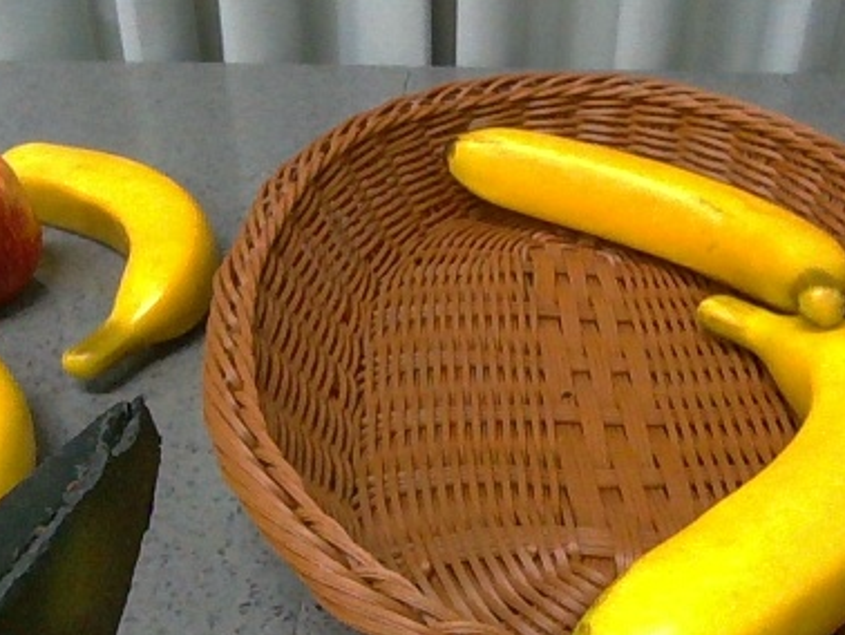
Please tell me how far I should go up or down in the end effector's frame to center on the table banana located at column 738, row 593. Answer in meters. It's 0.113 m down in the gripper's frame.
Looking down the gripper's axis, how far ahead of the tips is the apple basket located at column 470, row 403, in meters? About 0.172 m along the axis.
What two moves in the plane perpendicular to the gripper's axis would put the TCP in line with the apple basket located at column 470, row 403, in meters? It's 0.010 m right and 0.149 m down.
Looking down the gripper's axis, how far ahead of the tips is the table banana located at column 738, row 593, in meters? About 0.064 m along the axis.
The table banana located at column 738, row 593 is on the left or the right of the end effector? Right, I think.
